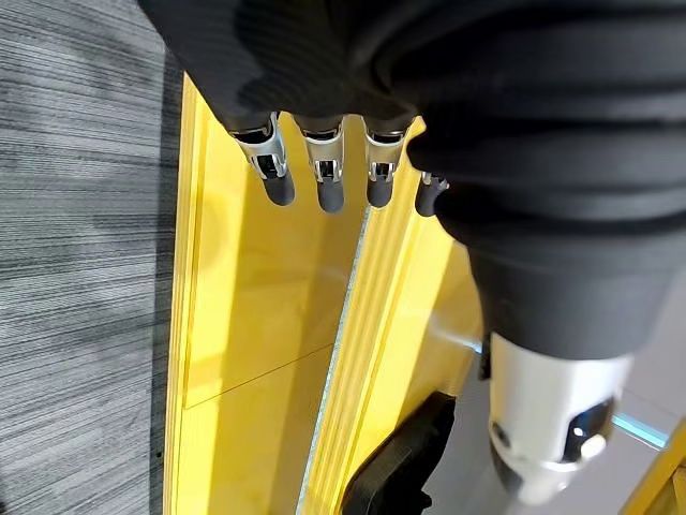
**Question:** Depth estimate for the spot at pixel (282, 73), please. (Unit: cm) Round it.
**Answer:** 8 cm.

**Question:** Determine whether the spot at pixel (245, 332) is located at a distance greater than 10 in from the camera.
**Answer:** Yes.

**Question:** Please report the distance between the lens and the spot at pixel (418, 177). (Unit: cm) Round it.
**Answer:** 24 cm.

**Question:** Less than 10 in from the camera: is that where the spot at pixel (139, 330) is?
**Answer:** No.

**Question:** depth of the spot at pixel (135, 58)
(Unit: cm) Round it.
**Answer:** 51 cm.

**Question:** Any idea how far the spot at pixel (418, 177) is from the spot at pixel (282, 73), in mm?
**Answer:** 182 mm.

